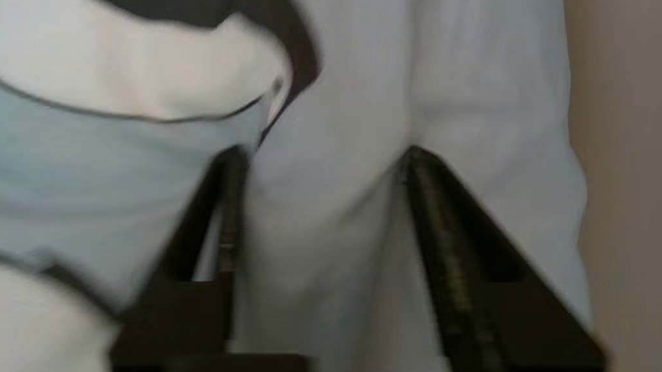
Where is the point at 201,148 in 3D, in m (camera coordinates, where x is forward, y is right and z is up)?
(0.143, -0.046, 0.013)

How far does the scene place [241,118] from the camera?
0.146m

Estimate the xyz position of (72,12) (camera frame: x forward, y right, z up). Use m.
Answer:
(0.139, -0.092, 0.062)

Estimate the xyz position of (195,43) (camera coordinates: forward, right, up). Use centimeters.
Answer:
(13.9, -4.7, 4.9)

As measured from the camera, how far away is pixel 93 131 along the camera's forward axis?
0.138 metres

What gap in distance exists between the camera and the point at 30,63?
13.8cm

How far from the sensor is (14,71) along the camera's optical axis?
0.137 m

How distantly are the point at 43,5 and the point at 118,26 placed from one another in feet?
0.093

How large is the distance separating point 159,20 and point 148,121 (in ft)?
0.117

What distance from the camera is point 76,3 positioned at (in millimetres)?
139

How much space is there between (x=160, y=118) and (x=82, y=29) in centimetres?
4.3

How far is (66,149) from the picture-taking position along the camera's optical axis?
13.5 centimetres

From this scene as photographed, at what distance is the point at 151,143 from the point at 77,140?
0.026m

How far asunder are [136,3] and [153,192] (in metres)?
0.067

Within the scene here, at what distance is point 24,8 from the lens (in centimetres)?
13.7

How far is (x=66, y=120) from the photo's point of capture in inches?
5.39

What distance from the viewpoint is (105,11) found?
5.52 inches
